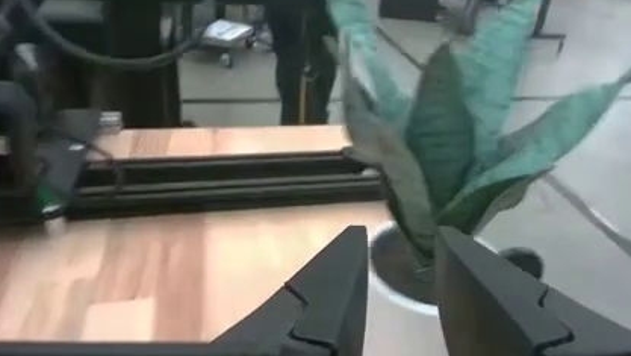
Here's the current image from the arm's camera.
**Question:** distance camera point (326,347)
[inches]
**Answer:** 2.3 inches

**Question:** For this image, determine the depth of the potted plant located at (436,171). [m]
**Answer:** 0.256 meters

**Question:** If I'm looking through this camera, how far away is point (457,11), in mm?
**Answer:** 4438 millimeters

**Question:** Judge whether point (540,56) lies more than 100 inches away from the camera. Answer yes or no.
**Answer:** Yes

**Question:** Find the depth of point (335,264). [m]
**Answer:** 0.084 meters

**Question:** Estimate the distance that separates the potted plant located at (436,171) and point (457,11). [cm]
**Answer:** 464.0 centimeters

